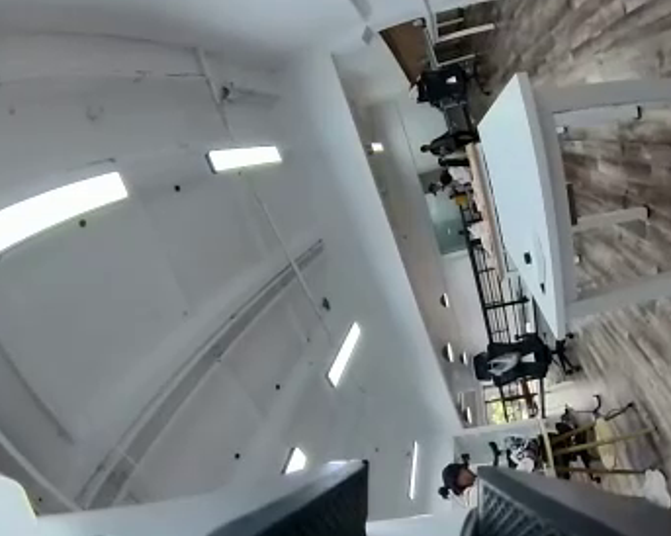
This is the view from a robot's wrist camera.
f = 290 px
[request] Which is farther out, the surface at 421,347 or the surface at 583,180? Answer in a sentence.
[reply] Comparing how far the surface at 421,347 and the surface at 583,180 are from the camera, the farther is the surface at 421,347.
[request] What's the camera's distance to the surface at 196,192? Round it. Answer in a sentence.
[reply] The z-distance from the camera to the surface at 196,192 is 3.1m.
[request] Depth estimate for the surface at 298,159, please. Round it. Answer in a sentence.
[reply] Looking through the camera, the surface at 298,159 is about 4.7m away.
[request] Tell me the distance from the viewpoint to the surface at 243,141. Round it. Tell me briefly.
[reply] The surface at 243,141 appears at a camera distance of 3.8m.
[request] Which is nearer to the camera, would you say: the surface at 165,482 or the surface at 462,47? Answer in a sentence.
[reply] Weighing the surface at 165,482 against the surface at 462,47 for camera distance, the nearer is the surface at 165,482.
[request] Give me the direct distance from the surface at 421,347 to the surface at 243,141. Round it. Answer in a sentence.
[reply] Measured point to point, the surface at 421,347 and the surface at 243,141 are 4.4m apart.
